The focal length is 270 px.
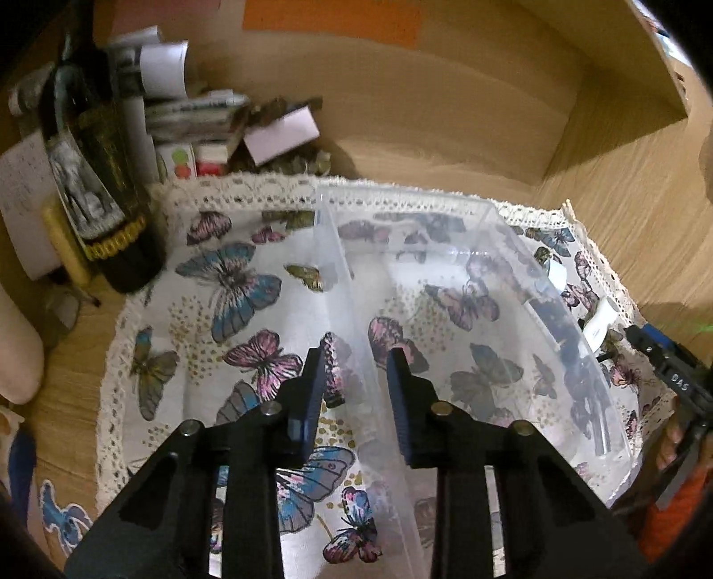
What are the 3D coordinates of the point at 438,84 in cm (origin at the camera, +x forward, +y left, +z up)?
(27.3, -10.6, 26.7)

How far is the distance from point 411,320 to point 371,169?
24.3 centimetres

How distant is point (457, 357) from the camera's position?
20.1 centimetres

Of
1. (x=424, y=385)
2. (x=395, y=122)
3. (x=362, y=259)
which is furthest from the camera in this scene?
(x=395, y=122)

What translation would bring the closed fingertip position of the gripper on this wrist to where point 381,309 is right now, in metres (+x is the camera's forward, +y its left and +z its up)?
(0.087, -0.019, 0.018)

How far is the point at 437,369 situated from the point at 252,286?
0.512 feet

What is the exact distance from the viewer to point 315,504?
0.117m

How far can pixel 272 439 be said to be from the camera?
6.7 centimetres

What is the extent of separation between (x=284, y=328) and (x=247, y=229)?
0.362 feet

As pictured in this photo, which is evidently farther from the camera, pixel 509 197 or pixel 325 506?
pixel 509 197

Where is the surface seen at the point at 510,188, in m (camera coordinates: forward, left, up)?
(0.424, -0.283, 0.185)

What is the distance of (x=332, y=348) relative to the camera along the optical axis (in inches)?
7.47

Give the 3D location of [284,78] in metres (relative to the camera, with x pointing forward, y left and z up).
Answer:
(0.239, 0.084, 0.243)

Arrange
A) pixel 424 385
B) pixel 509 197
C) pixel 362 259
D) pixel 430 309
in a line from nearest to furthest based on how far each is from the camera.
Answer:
pixel 424 385
pixel 430 309
pixel 362 259
pixel 509 197

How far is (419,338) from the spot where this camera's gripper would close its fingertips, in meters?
0.090

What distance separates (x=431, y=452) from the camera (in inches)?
2.50

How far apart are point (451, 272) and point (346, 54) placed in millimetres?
278

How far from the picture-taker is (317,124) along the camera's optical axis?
0.295m

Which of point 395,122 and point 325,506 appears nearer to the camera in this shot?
point 325,506

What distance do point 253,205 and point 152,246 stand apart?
0.105 m

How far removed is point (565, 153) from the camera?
341 millimetres

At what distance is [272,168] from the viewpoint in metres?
0.249

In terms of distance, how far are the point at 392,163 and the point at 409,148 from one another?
3.4 centimetres

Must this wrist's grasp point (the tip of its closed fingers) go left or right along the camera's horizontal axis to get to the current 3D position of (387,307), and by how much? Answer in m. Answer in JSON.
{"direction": "right", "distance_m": 0.025}

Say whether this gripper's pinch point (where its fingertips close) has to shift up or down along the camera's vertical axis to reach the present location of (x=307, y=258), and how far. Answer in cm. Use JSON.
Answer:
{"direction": "up", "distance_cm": 6.2}

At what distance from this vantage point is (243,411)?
0.475 feet

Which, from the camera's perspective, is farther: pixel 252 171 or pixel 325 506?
pixel 252 171
